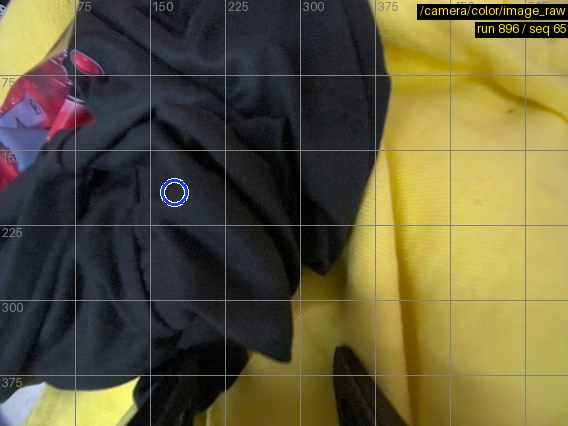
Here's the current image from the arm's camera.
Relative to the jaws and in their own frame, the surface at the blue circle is 0.023 m to the left, 0.063 m up and 0.000 m forward.
